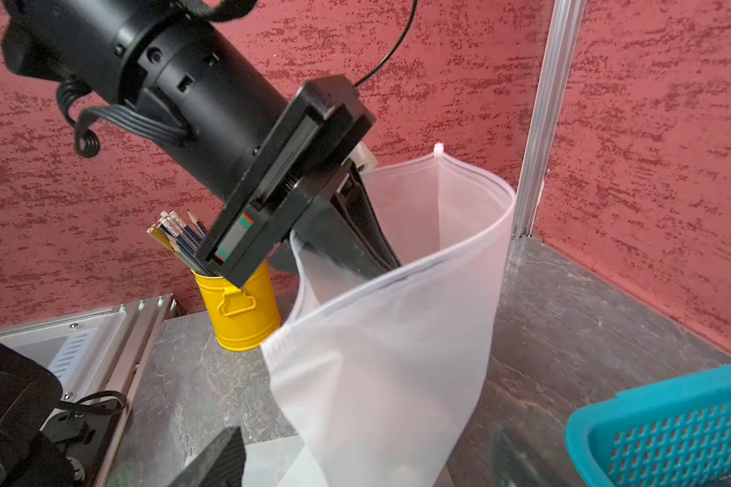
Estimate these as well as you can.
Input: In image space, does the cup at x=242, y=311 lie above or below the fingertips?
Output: above
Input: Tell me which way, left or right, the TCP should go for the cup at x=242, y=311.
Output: left
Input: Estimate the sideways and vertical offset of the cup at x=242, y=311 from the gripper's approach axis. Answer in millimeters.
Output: 161 mm to the left and 132 mm down
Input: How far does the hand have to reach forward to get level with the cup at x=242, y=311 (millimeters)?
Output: around 268 mm
